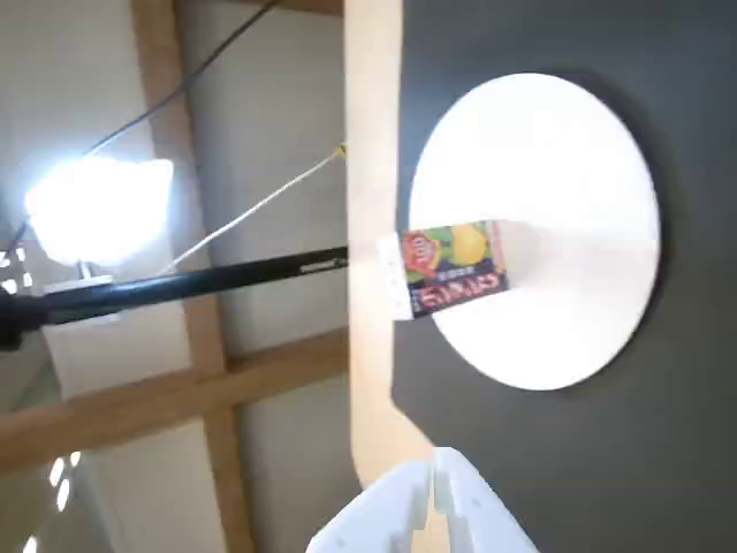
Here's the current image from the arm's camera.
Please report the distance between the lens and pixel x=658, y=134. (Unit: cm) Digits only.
24.7
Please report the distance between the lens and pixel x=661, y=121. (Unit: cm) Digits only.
24.3
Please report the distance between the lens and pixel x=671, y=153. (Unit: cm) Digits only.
24.4
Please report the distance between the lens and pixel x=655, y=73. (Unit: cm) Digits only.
23.9
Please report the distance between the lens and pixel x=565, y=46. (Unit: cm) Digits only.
28.2
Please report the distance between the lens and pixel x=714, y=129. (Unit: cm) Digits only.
22.0
